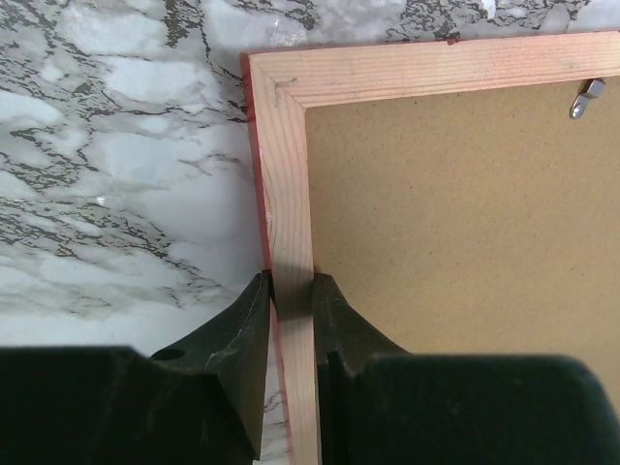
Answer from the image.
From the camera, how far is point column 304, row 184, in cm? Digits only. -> 12.9
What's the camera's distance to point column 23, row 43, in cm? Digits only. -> 10.1
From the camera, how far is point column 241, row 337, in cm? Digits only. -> 8.7
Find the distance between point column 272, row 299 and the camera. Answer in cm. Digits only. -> 11.4
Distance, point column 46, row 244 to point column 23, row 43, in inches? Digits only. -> 2.4
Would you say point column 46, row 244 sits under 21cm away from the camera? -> yes
